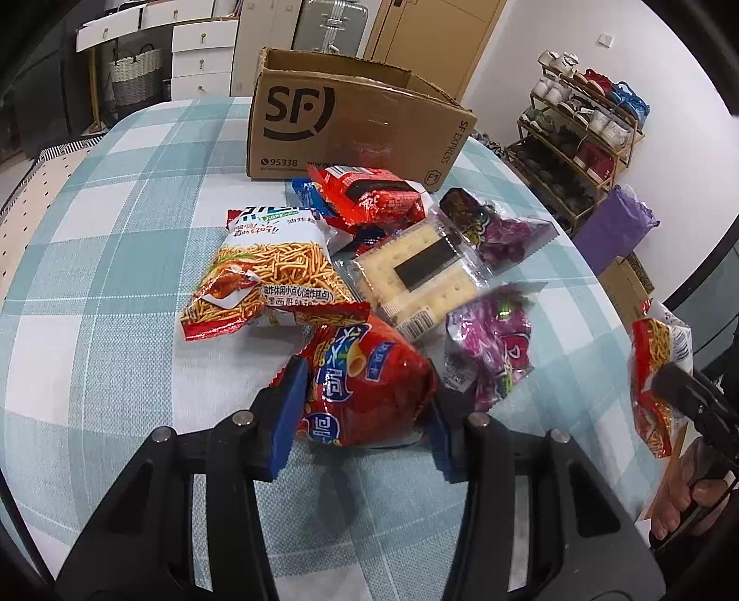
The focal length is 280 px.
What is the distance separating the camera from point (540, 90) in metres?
1.363

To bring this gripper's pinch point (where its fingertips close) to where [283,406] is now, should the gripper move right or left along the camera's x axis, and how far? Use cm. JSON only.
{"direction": "left", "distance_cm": 2.6}

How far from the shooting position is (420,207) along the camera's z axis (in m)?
0.238

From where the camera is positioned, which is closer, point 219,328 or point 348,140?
point 219,328

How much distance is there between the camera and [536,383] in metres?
0.225

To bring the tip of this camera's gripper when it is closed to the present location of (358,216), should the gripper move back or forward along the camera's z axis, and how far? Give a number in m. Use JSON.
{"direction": "forward", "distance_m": 0.070}

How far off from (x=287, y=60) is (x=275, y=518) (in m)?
0.515

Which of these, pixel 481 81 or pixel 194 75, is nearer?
pixel 194 75

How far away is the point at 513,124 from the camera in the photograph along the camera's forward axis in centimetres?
220.7

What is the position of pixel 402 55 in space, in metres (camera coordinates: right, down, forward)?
(0.391, -2.390, 2.138)

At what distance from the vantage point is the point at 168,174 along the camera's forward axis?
0.262 m

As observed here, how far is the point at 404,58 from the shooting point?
217.7 centimetres

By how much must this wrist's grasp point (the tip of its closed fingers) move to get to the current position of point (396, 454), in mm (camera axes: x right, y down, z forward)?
(22, 72, 32)

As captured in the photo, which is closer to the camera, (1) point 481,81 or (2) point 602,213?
(2) point 602,213

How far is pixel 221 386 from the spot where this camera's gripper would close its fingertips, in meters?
0.100

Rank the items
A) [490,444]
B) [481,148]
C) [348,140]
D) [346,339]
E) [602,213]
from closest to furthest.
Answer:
[490,444], [346,339], [348,140], [481,148], [602,213]

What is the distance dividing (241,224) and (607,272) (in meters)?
1.817

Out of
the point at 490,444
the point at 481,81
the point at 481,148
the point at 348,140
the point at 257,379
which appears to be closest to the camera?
the point at 490,444

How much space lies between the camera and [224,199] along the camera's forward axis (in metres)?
0.261

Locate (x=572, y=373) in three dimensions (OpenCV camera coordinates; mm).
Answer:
(233, 92, 245)

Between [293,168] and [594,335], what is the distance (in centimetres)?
44.6

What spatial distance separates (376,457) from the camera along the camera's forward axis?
0.520ft

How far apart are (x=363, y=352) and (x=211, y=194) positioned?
0.253 meters

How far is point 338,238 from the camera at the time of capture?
20.8cm

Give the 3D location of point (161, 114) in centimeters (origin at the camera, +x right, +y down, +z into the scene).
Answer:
(-37.7, -32.9, 35.2)

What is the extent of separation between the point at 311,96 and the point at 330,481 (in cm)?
31.3

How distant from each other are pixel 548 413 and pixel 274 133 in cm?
38.2
